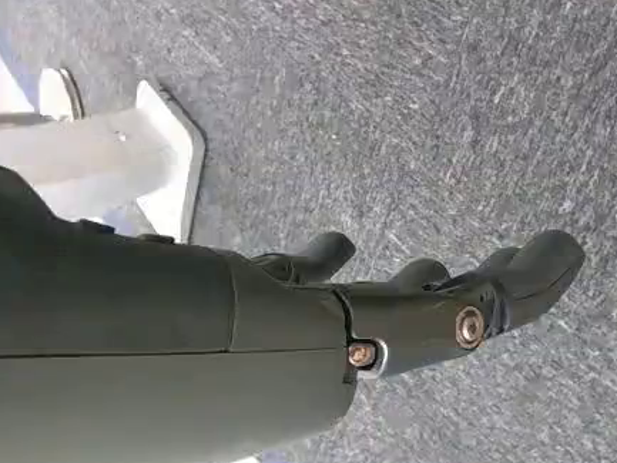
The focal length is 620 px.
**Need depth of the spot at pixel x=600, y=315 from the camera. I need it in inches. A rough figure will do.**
About 24 inches.

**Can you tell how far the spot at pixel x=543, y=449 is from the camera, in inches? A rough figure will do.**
About 28 inches from the camera.

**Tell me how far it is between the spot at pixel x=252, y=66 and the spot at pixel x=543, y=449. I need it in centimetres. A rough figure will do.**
They're about 77 centimetres apart.

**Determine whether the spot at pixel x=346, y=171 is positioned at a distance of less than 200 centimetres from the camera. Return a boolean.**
True

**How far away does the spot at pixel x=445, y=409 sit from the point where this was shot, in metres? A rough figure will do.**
It's 0.84 metres away.

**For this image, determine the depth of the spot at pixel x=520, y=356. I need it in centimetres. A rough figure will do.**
Estimated at 72 centimetres.

